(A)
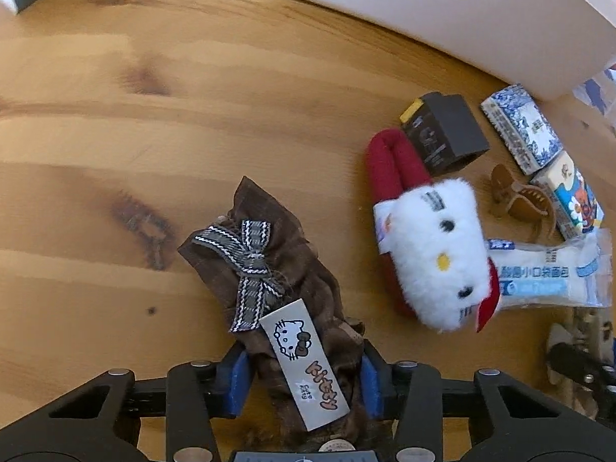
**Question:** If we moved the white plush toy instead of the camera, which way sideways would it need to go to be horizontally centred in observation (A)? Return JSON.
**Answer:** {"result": "left"}

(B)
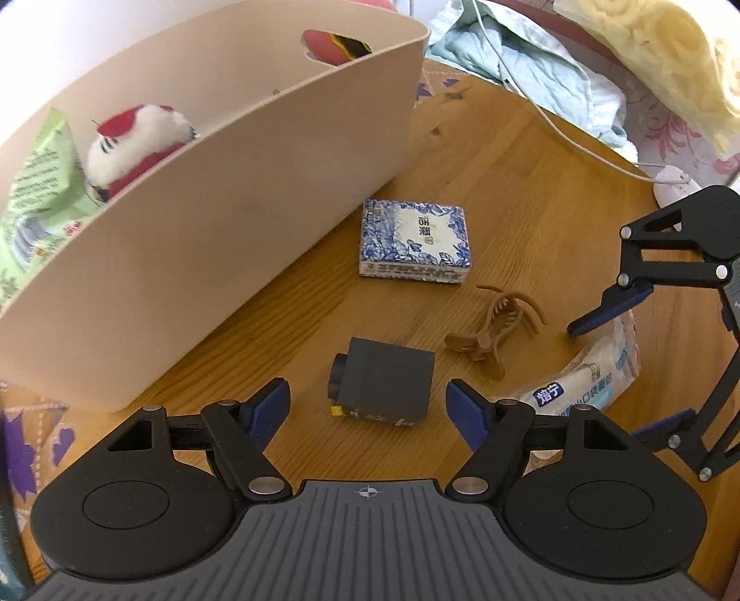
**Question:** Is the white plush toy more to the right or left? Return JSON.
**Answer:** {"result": "left"}

